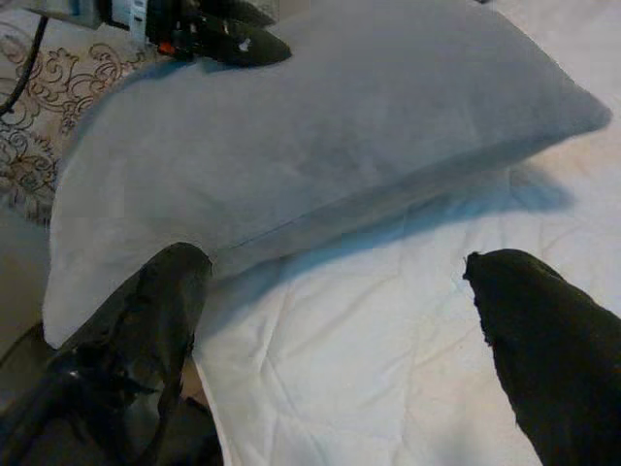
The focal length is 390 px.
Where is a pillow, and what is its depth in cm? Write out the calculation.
Pixel: (402, 99)
Edge pixels: (51, 230), (527, 38)
Apparent span = sqrt((527 - 51)^2 + (230 - 38)^2) = 513 px
Actual span ≈ 38.2 cm
Distance = focal length * actual span / apparent span = 390 * 38.2 / 513 = 29.0 cm
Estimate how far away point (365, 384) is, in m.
0.269
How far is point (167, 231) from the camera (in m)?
0.262
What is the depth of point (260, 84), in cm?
27.9
